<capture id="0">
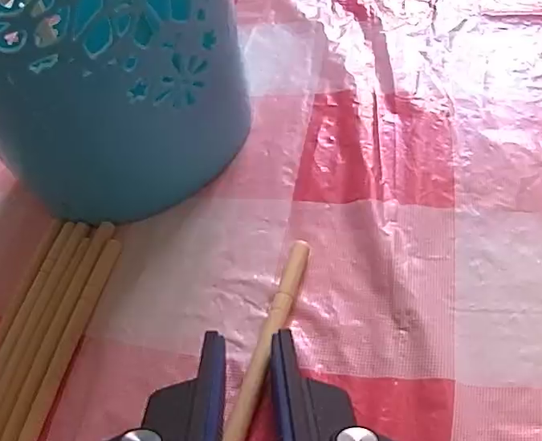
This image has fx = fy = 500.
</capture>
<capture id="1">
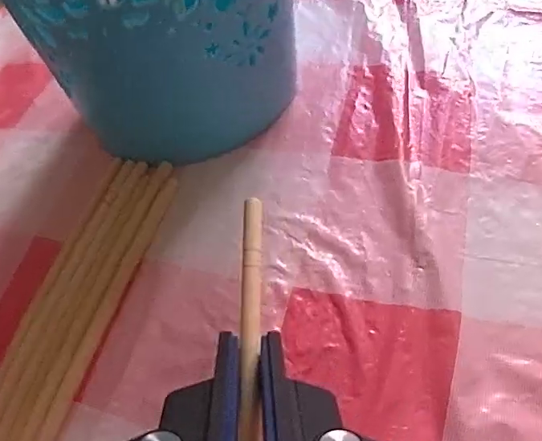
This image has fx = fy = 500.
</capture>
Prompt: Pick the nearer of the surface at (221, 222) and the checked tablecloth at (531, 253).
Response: The checked tablecloth at (531, 253)

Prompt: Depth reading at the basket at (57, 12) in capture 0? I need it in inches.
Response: About 4 inches

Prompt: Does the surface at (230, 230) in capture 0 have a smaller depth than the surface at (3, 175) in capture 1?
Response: Yes

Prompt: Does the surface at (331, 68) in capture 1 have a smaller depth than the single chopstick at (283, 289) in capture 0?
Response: No

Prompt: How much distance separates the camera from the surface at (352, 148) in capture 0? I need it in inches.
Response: About 7 inches

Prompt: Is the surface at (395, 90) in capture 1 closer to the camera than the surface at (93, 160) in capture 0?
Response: No

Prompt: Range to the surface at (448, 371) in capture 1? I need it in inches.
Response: About 5 inches

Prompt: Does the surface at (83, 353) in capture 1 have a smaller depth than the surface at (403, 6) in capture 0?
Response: Yes

